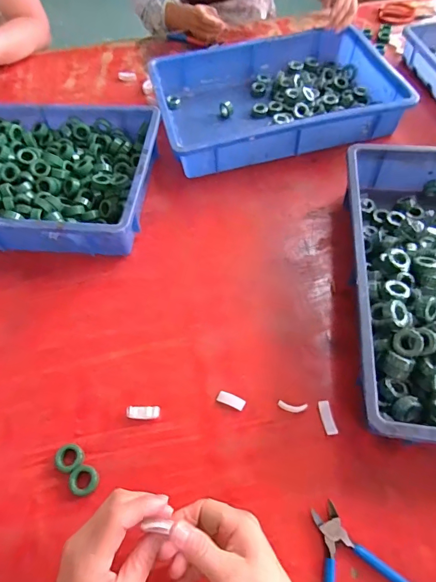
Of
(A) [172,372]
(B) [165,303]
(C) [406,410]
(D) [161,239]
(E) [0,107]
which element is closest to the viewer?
(C) [406,410]

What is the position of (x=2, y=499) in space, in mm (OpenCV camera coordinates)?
(-241, 233, 440)

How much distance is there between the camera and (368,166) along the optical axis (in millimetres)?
630

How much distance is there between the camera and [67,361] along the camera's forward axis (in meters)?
0.526

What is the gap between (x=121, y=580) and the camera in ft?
1.023

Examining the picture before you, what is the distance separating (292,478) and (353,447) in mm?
81

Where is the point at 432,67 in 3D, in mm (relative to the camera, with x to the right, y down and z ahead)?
(431, -450, 792)

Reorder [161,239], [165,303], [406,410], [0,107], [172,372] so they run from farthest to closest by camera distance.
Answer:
[0,107], [161,239], [165,303], [172,372], [406,410]

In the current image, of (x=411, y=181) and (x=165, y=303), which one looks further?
(x=411, y=181)

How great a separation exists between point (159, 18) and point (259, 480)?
1.110 meters

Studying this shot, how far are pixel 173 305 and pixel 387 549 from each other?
1.255ft

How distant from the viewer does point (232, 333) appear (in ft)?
1.782

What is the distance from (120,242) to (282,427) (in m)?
0.349

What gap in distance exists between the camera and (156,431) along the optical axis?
47.2 centimetres

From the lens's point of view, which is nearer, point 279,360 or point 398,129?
point 279,360

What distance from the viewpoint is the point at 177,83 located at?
812mm

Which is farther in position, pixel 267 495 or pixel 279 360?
pixel 279 360

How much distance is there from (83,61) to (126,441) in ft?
2.869

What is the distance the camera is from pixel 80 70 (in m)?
0.908

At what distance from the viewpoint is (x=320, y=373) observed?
503mm

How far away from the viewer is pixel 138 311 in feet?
1.853

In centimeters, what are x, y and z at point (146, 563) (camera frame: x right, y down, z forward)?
(-5.9, 22.5, 32.5)

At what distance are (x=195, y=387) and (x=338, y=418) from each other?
17.9cm
